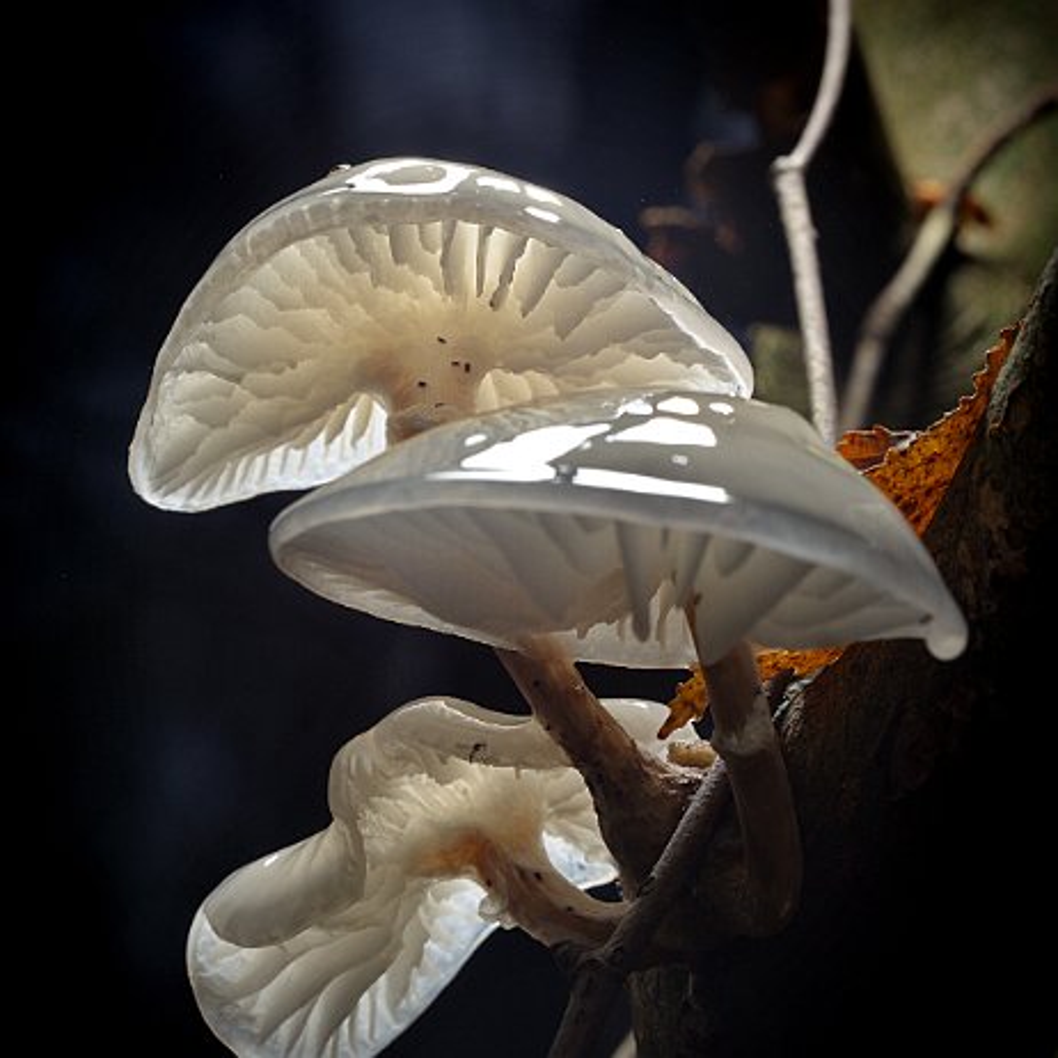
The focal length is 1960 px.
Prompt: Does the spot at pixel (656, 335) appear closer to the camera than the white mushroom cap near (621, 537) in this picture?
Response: No

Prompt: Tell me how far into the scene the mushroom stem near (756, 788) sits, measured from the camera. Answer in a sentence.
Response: From the lens, the mushroom stem near (756, 788) is about 7.4 in away.

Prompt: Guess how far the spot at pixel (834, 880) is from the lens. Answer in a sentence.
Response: The range from the camera to the spot at pixel (834, 880) is 7.5 in.

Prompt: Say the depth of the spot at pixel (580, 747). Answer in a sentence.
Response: The camera sees the spot at pixel (580, 747) at a depth of 8.1 in.

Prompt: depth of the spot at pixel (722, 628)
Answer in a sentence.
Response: The spot at pixel (722, 628) lies at roughly 7.1 in from the camera.

